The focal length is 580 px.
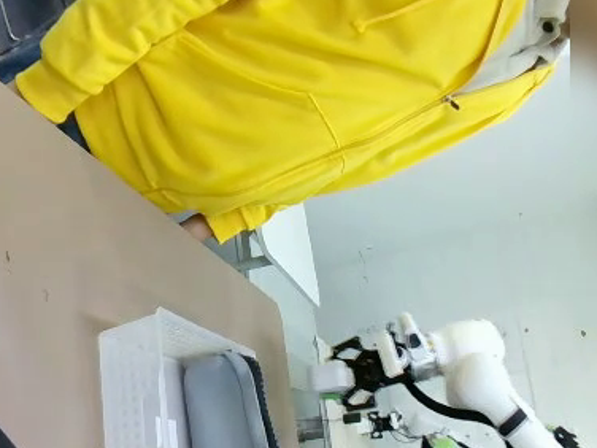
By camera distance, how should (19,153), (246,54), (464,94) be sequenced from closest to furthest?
(19,153), (246,54), (464,94)

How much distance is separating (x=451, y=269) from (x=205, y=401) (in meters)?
2.990

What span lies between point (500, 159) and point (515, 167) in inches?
5.03

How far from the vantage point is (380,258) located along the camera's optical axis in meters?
3.607

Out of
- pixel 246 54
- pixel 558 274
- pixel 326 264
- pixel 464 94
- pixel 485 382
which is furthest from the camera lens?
pixel 326 264

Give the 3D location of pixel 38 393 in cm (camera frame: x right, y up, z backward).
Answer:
(-21.2, -13.8, -42.6)

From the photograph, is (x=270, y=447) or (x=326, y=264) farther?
(x=326, y=264)

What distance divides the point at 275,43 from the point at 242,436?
1.494 ft

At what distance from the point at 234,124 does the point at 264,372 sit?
1.754 ft

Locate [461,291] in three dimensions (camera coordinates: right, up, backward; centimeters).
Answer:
(98.5, -38.6, -337.1)

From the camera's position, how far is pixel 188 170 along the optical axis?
726 millimetres

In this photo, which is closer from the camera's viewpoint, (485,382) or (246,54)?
(246,54)

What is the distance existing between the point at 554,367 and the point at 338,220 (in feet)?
4.980

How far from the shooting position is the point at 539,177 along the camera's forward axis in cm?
314.3

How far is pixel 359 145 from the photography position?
735 mm

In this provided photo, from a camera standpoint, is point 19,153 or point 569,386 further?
point 569,386

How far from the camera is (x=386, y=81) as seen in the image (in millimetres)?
660

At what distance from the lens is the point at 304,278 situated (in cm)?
155.6

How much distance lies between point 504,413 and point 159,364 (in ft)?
2.148

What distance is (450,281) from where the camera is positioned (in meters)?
3.418

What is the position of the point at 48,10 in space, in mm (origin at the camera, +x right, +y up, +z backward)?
(-946, 864, -2014)

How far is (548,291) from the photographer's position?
3237 millimetres

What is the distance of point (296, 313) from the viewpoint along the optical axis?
1811 millimetres
